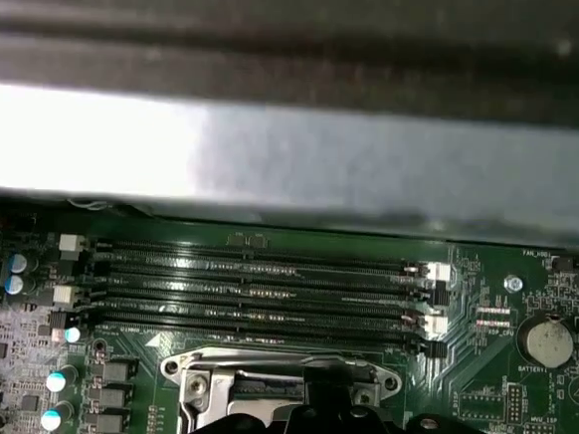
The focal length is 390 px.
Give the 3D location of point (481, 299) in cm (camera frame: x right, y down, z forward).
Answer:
(8.5, 3.6, 17.1)

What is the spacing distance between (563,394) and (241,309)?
14.6 centimetres

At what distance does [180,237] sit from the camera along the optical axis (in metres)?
0.174

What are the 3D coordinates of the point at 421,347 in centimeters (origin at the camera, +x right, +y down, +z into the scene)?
(5.7, 5.6, 16.7)

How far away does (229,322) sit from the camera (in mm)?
169

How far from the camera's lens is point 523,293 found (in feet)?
0.563

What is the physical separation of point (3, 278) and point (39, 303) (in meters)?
0.020

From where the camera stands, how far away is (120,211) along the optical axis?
0.569 feet

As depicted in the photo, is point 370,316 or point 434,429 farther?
point 370,316

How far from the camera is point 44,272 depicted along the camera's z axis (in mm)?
173

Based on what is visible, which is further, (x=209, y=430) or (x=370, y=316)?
(x=370, y=316)

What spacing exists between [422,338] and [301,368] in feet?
0.174

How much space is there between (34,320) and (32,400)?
0.033m

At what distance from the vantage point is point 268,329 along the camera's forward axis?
0.169 m

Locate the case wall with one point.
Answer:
[297, 163]

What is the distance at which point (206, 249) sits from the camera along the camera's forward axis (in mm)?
172

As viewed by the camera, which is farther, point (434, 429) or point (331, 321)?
point (331, 321)

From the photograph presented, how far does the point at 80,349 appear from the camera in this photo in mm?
170
